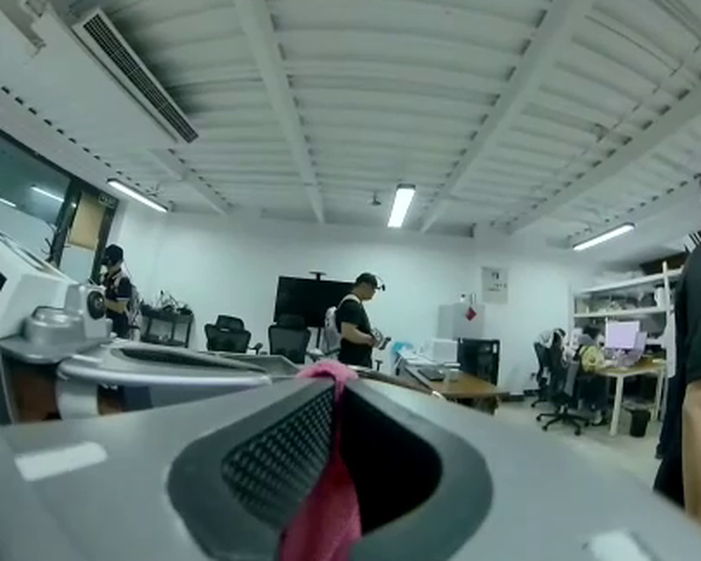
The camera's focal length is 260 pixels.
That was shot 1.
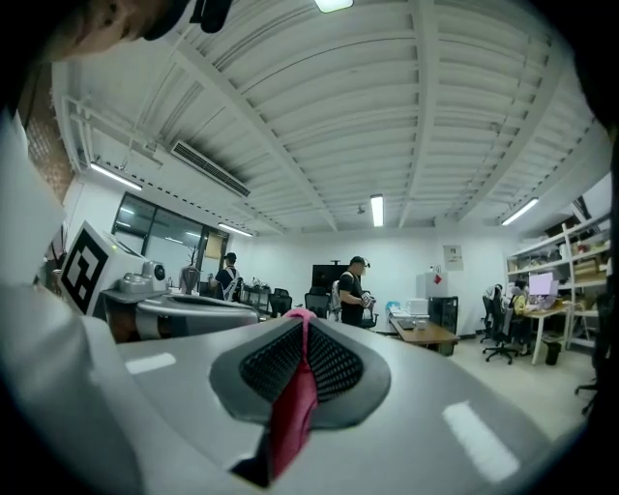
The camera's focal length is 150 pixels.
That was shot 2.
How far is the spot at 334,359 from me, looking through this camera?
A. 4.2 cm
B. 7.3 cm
B. 7.3 cm
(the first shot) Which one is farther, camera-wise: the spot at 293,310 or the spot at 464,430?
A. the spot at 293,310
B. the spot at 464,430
A. the spot at 293,310
